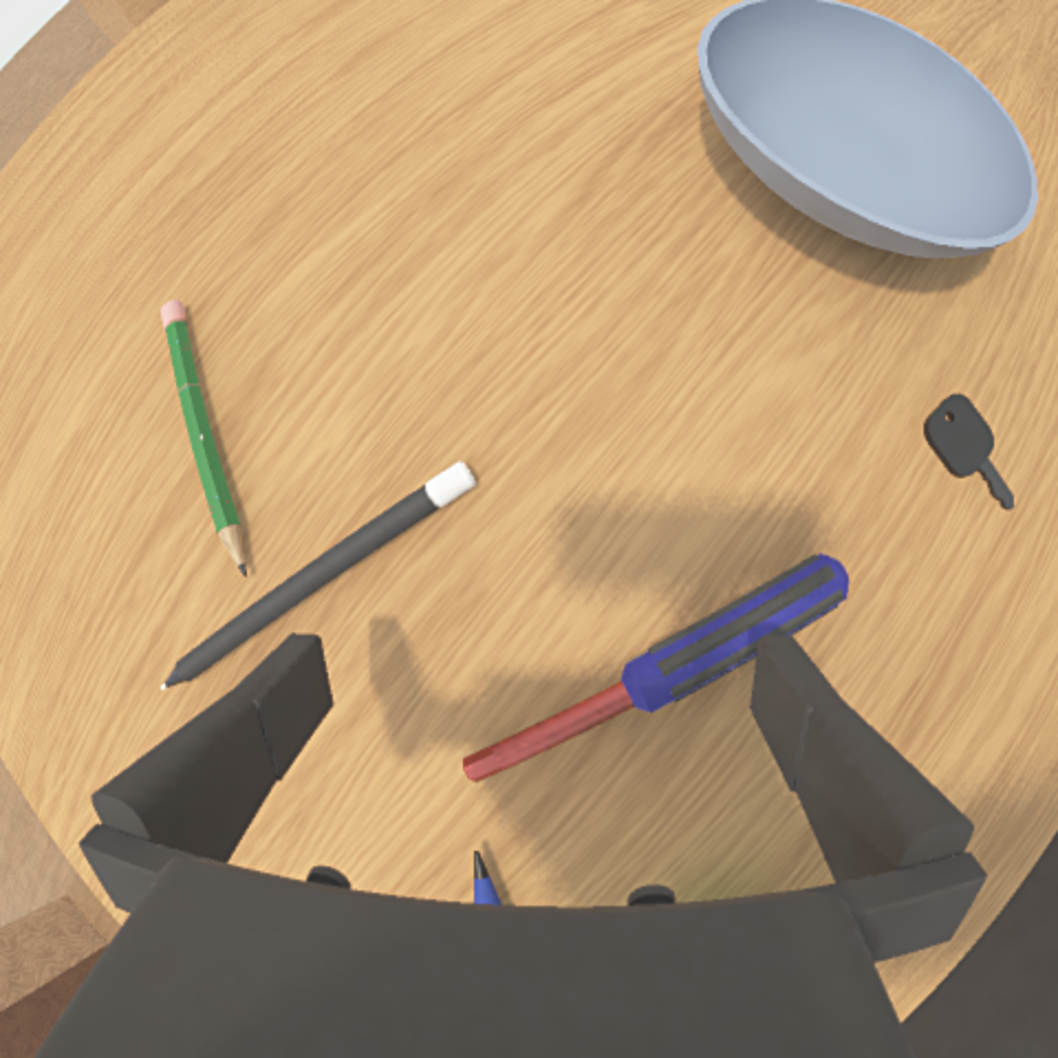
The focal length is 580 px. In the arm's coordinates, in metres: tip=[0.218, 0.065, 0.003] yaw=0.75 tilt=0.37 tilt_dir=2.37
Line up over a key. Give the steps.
Key: pixel (966, 444)
Where the gripper would land: (547, 662)
Error right in the picture ~ 0.138 m
Error up in the picture ~ 0.064 m
Picture right, in the arm's axes = (cos(yaw), sin(yaw)) = (cos(0.75), sin(0.75)) = (0.732, 0.682)
Picture up, in the arm's axes = (-sin(yaw), cos(yaw)) = (-0.682, 0.732)
Move = error right * picture right + error up * picture up = 0.138 * (0.732, 0.682) + 0.064 * (-0.682, 0.732) = (0.057, 0.141) m
Goal = tip + move = (0.218, 0.065) + (0.057, 0.141) = (0.275, 0.206) m
Length of the move = sqrt(0.057**2 + 0.141**2) = 0.152 m
Lined up before moving (within 0.02 m)? 0.152 >= 0.02, so no
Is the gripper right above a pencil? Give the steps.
Pencil: pixel (201, 433)
Where the gripper would land: (547, 662)
Error right in the picture ~ -0.116 m
Error up in the picture ~ 0.069 m
Picture right, in the arm's axes = (cos(yaw), sin(yaw)) = (cos(0.75), sin(0.75)) = (0.732, 0.682)
Picture up, in the arm's axes = (-sin(yaw), cos(yaw)) = (-0.682, 0.732)
Move = error right * picture right + error up * picture up = -0.116 * (0.732, 0.682) + 0.069 * (-0.682, 0.732) = (-0.132, -0.029) m
Goal = tip + move = (0.218, 0.065) + (-0.132, -0.029) = (0.086, 0.036) m
Length of the move = sqrt((-0.132)**2 + (-0.029)**2) = 0.135 m
Lined up (within 0.02 m)? 0.135 >= 0.02, so no
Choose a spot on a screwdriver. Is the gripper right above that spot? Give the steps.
Screwdriver: pixel (684, 660)
Where the gripper would land: (547, 662)
Error right in the picture ~ 0.036 m
Error up in the picture ~ 0.002 m
Picture right, in the arm's axes = (cos(yaw), sin(yaw)) = (cos(0.75), sin(0.75)) = (0.732, 0.682)
Picture up, in the arm's axes = (-sin(yaw), cos(yaw)) = (-0.682, 0.732)
Move = error right * picture right + error up * picture up = 0.036 * (0.732, 0.682) + 0.002 * (-0.682, 0.732) = (0.025, 0.026) m
Goal = tip + move = (0.218, 0.065) + (0.025, 0.026) = (0.243, 0.091) m
Length of the move = sqrt(0.025**2 + 0.026**2) = 0.036 m
Lined up (within 0.02 m)? 0.036 >= 0.02, so no
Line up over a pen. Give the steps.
Pen: pixel (322, 571)
Where the gripper would land: (547, 662)
Error right in the picture ~ -0.065 m
Error up in the picture ~ 0.025 m
Picture right, in the arm's axes = (cos(yaw), sin(yaw)) = (cos(0.75), sin(0.75)) = (0.732, 0.682)
Picture up, in the arm's axes = (-sin(yaw), cos(yaw)) = (-0.682, 0.732)
Move = error right * picture right + error up * picture up = -0.065 * (0.732, 0.682) + 0.025 * (-0.682, 0.732) = (-0.065, -0.026) m
Goal = tip + move = (0.218, 0.065) + (-0.065, -0.026) = (0.153, 0.039) m
Length of the move = sqrt((-0.065)**2 + (-0.026)**2) = 0.070 m
Lined up before moving (within 0.02 m)? 0.070 >= 0.02, so no
